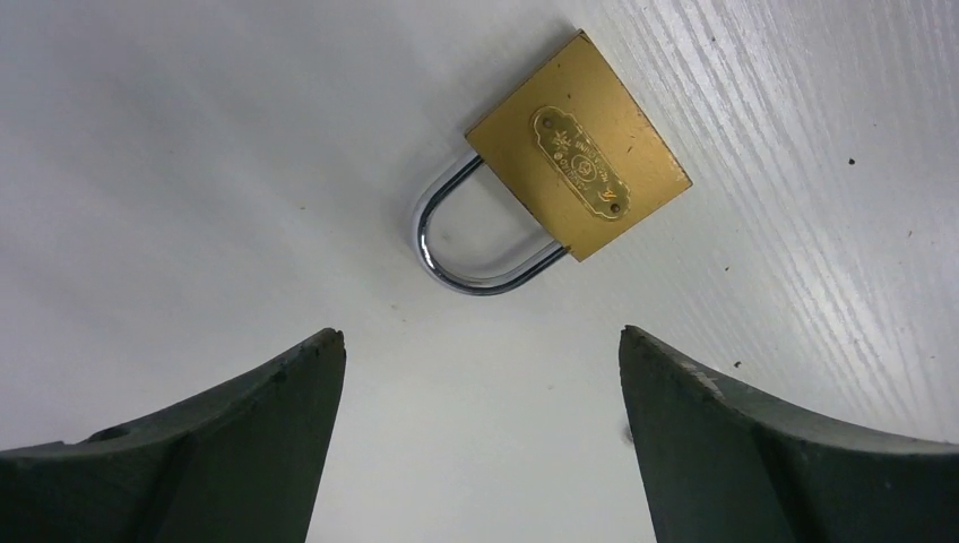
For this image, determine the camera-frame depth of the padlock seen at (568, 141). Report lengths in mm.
162 mm
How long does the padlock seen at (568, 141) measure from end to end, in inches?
4.0 in
